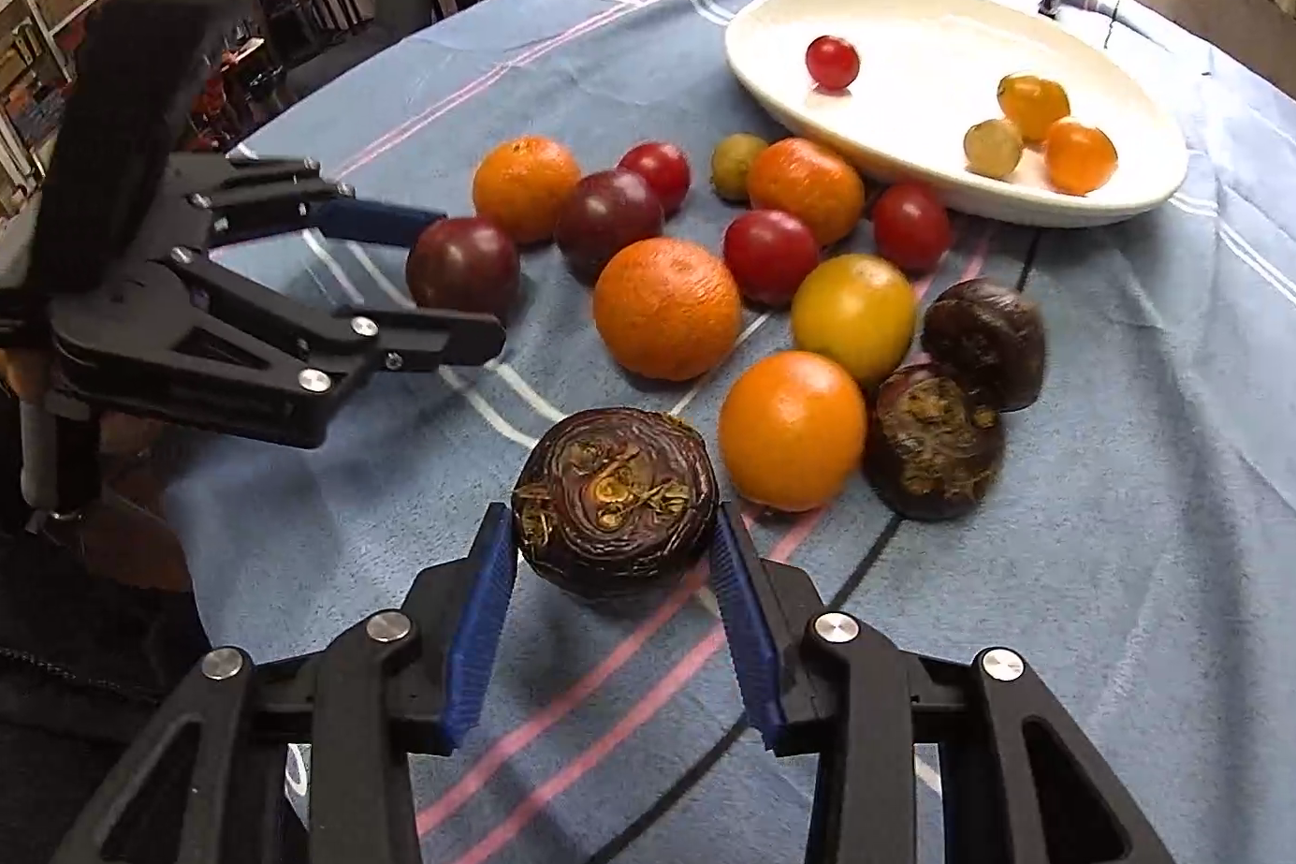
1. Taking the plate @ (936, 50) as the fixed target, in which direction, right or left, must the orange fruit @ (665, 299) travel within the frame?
right
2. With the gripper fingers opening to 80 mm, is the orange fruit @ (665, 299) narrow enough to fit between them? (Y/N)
Y.
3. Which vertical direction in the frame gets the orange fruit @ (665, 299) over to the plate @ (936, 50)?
up
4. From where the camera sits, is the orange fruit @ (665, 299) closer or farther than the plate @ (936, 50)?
closer
